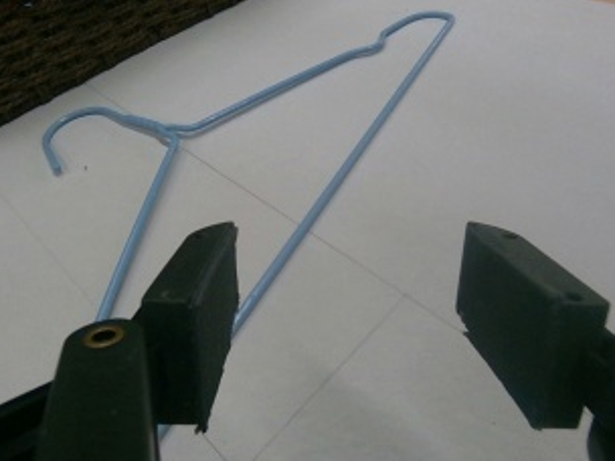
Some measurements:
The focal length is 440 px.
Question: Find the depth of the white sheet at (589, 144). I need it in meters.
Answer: 0.229 m.

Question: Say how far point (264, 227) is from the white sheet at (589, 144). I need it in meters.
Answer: 0.175 m.

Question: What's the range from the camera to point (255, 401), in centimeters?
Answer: 15.9 cm.

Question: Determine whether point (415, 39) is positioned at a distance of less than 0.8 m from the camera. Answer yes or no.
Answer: Yes.

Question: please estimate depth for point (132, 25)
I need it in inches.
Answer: 13.1 in.

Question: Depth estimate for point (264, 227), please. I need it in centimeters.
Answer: 21.5 cm.

